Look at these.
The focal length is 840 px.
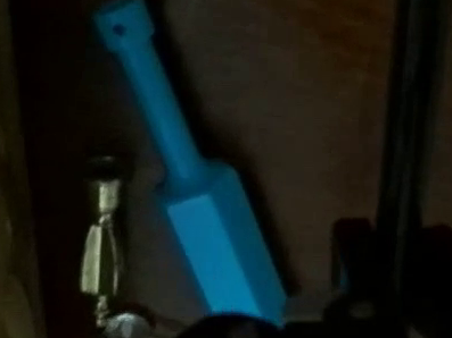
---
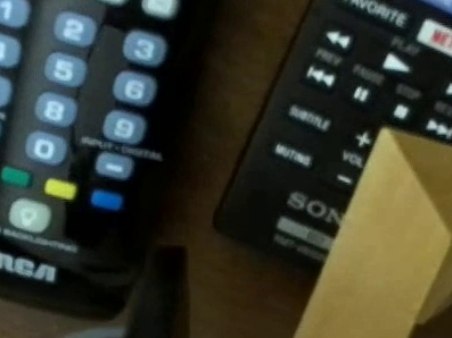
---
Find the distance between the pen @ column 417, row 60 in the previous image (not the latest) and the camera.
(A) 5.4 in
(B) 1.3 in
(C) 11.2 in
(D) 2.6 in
A
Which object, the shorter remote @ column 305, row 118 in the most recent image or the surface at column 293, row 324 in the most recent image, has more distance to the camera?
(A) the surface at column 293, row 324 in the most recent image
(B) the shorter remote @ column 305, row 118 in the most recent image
A
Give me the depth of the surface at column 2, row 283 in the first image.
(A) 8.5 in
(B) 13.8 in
A
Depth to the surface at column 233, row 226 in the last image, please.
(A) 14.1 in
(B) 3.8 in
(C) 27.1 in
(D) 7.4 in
D
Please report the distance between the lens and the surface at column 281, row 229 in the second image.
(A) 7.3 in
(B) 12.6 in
A
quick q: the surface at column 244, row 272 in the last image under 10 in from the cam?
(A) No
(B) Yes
B
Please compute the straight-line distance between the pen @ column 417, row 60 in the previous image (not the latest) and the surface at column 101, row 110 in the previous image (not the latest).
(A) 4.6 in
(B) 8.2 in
A
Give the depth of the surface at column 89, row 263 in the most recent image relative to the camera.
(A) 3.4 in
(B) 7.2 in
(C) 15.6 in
B
